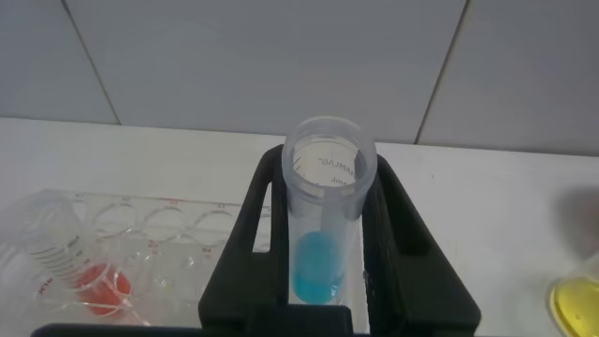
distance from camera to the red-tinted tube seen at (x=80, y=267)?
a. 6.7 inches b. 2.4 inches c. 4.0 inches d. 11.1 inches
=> a
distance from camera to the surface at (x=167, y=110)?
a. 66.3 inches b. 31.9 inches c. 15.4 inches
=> c
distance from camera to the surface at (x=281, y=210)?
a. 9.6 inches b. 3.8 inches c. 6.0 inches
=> b
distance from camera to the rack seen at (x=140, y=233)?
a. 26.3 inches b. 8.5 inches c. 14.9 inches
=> b
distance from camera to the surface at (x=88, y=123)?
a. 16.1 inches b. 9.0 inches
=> a
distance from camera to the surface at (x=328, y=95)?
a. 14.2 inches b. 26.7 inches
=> a
